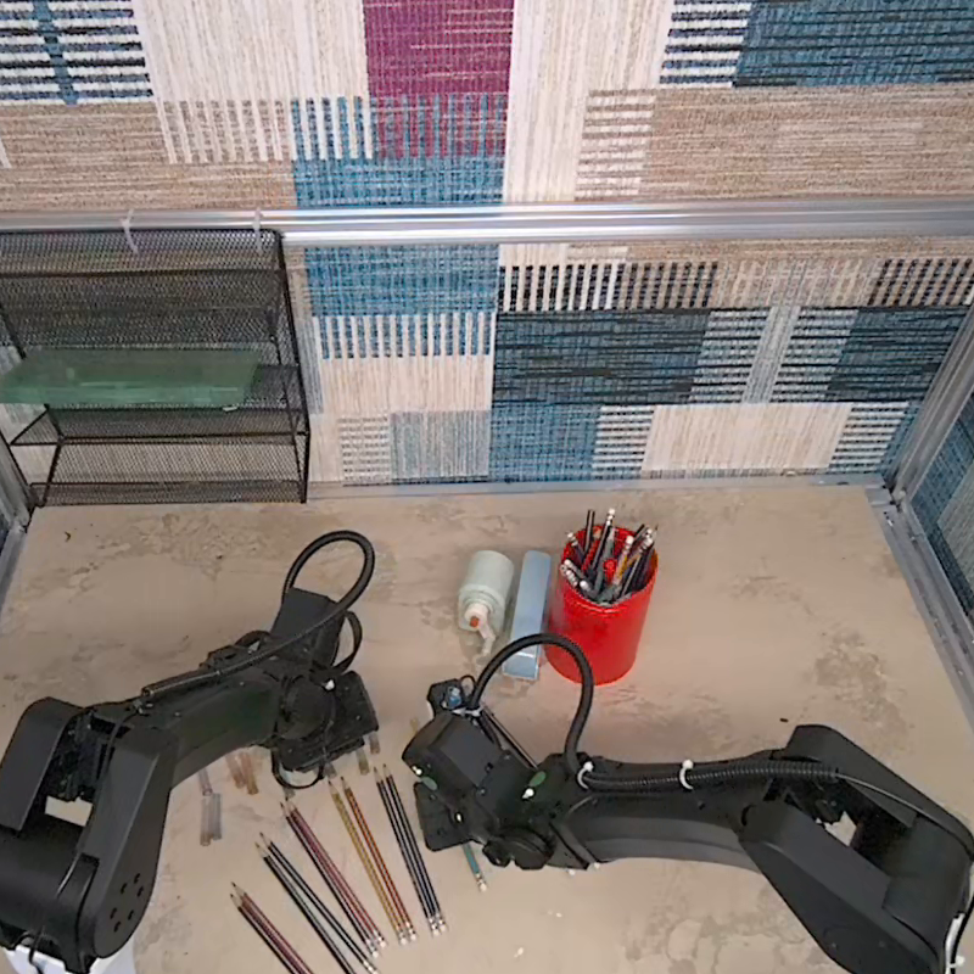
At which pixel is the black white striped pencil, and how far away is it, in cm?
(276, 872), 90.3 cm
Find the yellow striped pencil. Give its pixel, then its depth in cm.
(337, 795), 95.3 cm
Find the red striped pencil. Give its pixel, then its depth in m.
(263, 918), 0.872 m
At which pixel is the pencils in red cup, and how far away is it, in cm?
(604, 561), 97.2 cm
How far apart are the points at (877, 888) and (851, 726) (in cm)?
56.6
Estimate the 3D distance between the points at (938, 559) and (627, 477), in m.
0.413
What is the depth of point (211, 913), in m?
0.885
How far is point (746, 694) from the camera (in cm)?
103.5
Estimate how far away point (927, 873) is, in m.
0.512
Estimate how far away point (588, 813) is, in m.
0.651
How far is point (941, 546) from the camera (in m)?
1.197
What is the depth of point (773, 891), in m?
0.521
